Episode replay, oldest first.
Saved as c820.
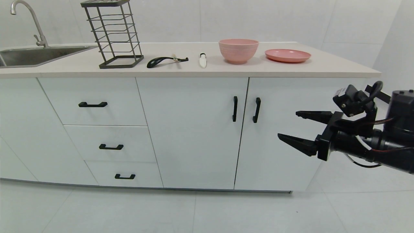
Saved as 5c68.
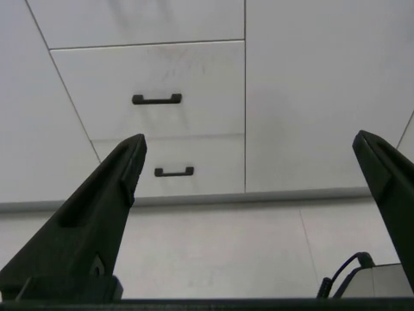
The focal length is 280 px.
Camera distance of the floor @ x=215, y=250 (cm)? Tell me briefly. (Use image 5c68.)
Close to 79.4 centimeters.

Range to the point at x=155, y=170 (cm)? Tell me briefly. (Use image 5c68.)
Somewhere near 75.0 centimeters.

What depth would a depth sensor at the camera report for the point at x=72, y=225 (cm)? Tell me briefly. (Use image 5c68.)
Its depth is about 8.7 centimeters.

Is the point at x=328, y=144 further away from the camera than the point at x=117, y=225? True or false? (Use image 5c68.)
True

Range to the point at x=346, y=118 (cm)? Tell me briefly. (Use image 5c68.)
Maybe 63.6 centimeters.

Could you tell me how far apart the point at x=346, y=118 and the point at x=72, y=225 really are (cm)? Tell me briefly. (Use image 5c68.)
It comes to 66.9 centimeters.

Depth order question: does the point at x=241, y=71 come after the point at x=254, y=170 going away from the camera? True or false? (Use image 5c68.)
False

